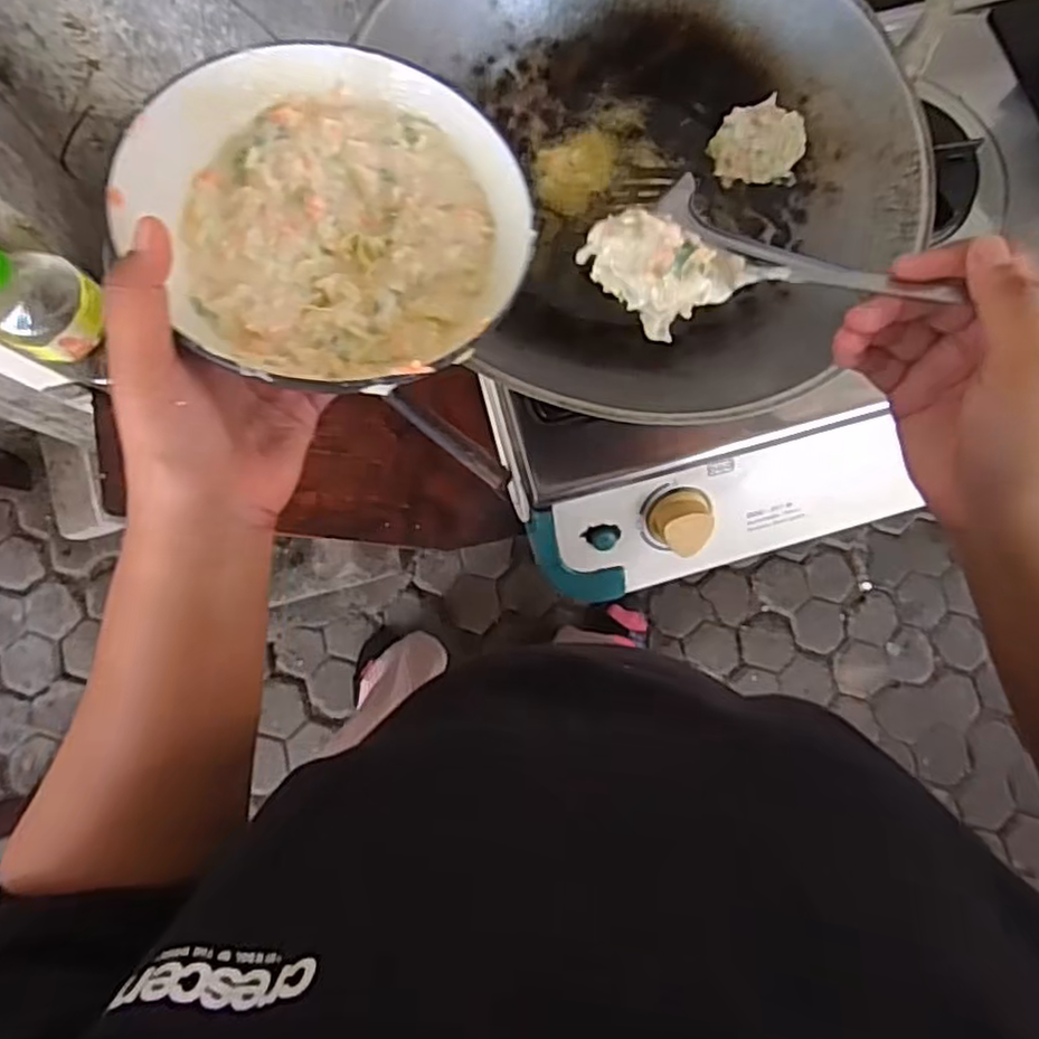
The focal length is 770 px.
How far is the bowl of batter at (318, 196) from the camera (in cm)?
33.8
